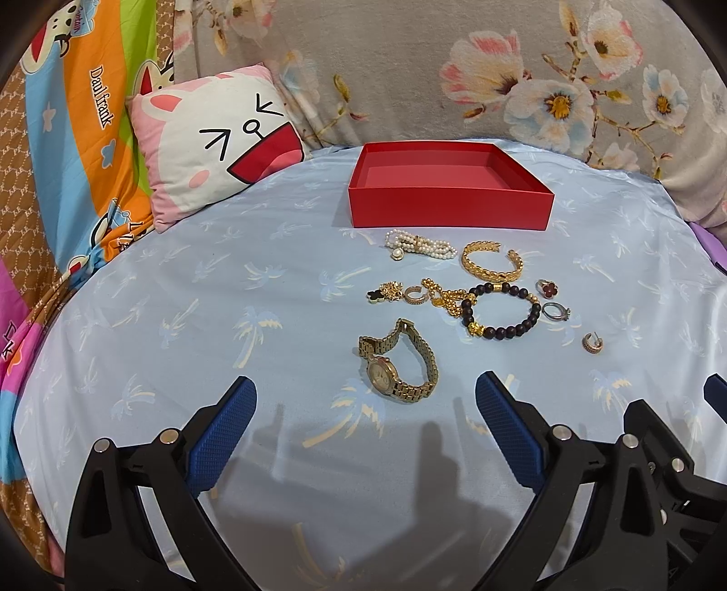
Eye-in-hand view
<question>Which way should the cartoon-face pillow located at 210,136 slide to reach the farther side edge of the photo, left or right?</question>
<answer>Right</answer>
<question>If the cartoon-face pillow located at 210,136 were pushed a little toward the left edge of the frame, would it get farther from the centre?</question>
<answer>Yes</answer>
